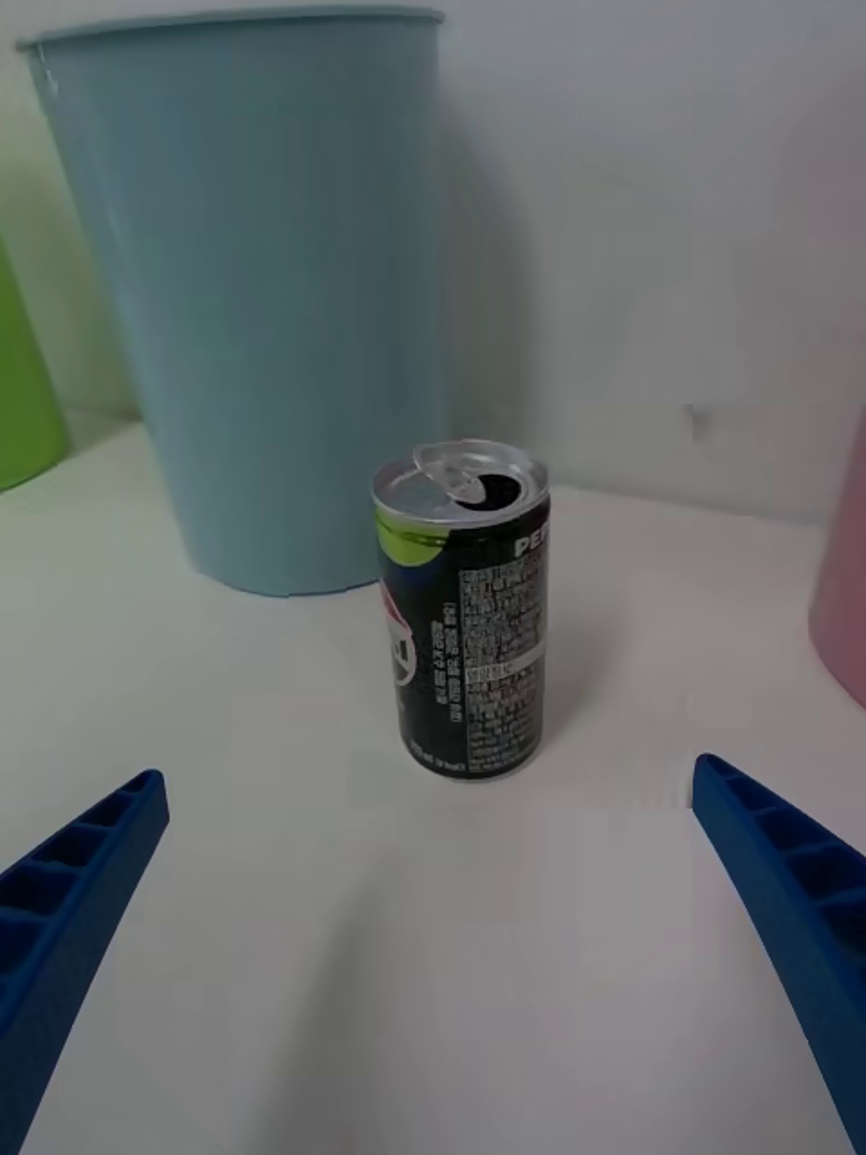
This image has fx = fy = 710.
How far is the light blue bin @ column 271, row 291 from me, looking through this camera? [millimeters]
262 mm
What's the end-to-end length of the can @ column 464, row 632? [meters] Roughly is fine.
0.11 m
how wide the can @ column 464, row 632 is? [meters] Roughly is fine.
0.05 m
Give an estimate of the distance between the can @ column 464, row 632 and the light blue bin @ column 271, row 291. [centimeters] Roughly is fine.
15 cm
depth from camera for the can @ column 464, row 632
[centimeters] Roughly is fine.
20 cm
